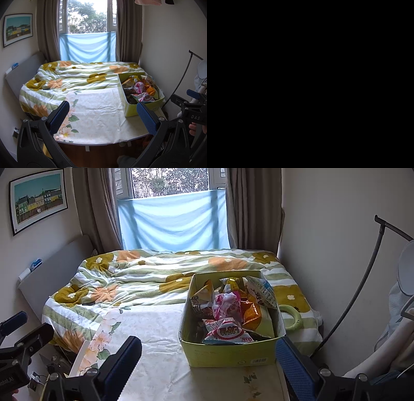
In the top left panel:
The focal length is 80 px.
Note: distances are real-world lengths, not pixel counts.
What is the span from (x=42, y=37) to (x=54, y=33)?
0.309 meters

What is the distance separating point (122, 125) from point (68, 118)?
32.5cm

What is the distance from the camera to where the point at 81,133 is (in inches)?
13.67

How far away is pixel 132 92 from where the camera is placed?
0.456 m

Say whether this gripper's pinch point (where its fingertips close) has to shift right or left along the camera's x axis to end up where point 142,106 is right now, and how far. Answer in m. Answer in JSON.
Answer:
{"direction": "right", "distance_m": 0.056}

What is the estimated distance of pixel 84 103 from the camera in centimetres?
52.5

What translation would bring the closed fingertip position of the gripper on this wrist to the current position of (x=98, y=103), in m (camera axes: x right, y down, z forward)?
(-0.035, 0.128, 0.395)

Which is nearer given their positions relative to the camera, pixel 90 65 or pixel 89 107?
pixel 89 107

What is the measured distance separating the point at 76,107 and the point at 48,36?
1523 mm

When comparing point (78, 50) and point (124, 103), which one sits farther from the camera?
point (78, 50)

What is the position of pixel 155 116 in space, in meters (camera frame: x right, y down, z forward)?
(0.064, 0.045, 0.075)

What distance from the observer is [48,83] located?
0.951 metres

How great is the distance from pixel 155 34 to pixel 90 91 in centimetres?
120.2

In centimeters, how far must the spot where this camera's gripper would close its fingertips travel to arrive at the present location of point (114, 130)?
33.2

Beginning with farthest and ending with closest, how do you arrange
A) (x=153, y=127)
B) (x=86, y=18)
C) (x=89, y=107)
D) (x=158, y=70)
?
1. (x=86, y=18)
2. (x=158, y=70)
3. (x=89, y=107)
4. (x=153, y=127)

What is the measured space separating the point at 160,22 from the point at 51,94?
173.3 centimetres

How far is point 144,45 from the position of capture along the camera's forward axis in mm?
1287

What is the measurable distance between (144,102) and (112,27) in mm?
1568

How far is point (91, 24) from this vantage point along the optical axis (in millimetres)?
1348

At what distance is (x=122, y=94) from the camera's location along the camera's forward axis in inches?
18.25

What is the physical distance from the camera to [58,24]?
45.68 inches

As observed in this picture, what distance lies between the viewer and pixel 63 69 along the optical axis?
1.241 m

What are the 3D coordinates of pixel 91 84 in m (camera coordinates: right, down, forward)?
(-0.147, 0.061, 0.983)

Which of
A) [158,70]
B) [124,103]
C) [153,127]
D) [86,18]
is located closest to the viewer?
[153,127]

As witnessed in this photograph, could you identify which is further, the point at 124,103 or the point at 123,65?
the point at 123,65

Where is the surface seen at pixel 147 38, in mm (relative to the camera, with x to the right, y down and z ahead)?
(777, -722, 1109)

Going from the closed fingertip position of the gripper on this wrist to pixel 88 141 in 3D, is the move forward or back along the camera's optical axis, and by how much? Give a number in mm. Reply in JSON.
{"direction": "forward", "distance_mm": 176}
